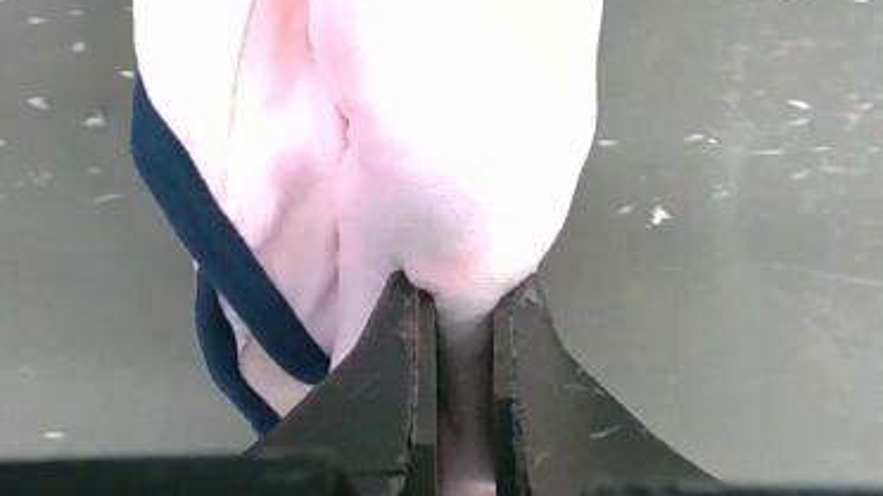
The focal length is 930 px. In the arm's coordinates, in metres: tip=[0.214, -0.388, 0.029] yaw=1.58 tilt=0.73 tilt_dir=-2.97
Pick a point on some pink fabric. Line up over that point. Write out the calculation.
Pink fabric: at (369, 39)
Where the gripper would land: (486, 273)
Error right in the image ≈ -0.009 m
Error up in the image ≈ 0.041 m
Image right, in the arm's axes = (cos(yaw), sin(yaw)) = (cos(1.58), sin(1.58)) = (-0.009, 1.000)
Image up, in the arm's axes = (-sin(yaw), cos(yaw)) = (-1.000, -0.009)
Move = error right * image right + error up * image up = -0.009 * (-0.009, 1.000) + 0.041 * (-1.000, -0.009) = (-0.041, -0.009) m
Goal = tip + move = (0.214, -0.388) + (-0.041, -0.009) = (0.173, -0.397) m
Length of the move = sqrt((-0.041)^2 + (-0.009)^2) = 0.042 m
Lined up already (within 0.02 m)? 0.042 >= 0.02, so no
